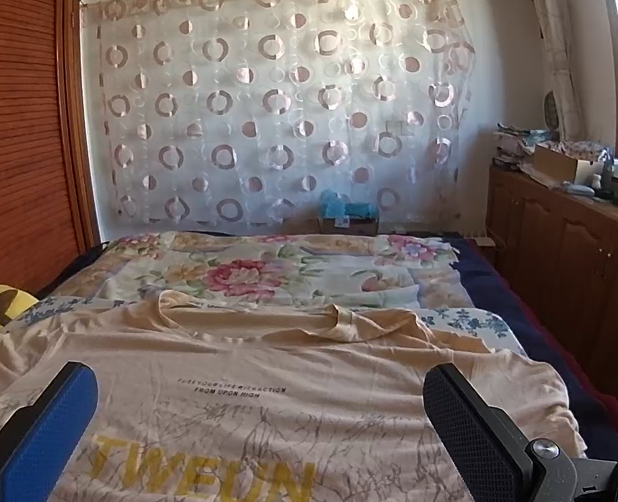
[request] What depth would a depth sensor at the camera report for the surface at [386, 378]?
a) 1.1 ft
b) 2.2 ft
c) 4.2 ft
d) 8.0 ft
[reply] a
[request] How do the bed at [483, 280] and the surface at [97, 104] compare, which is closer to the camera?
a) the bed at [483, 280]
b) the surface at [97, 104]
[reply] a
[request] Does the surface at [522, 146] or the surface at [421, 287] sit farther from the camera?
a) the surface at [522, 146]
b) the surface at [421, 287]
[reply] a
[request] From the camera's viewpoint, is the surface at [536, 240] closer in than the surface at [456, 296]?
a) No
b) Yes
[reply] a
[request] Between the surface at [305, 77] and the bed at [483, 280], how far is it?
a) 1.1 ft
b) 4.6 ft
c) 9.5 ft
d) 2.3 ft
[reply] b
